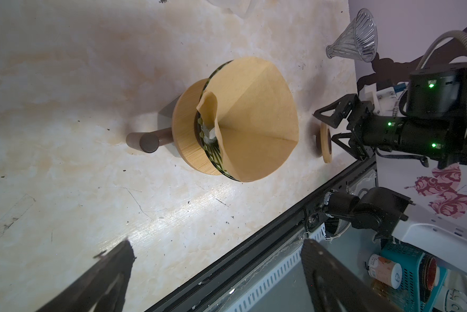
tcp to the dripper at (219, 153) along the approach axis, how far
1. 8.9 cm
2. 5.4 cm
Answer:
2. 5.4 cm
